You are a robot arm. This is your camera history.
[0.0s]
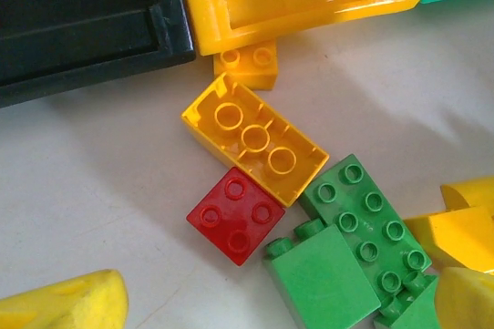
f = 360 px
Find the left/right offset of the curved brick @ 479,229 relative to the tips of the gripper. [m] It's 0.091 metres to the right.
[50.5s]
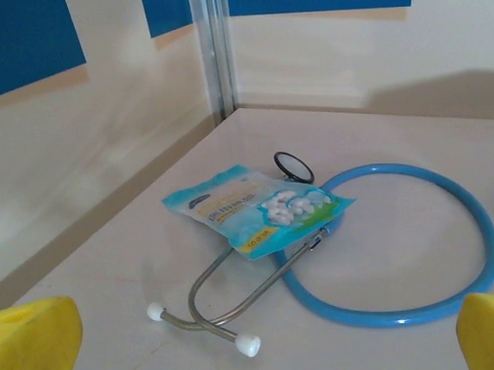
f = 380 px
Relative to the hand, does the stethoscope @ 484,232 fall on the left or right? Right.
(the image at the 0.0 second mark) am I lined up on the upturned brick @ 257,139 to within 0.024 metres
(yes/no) yes
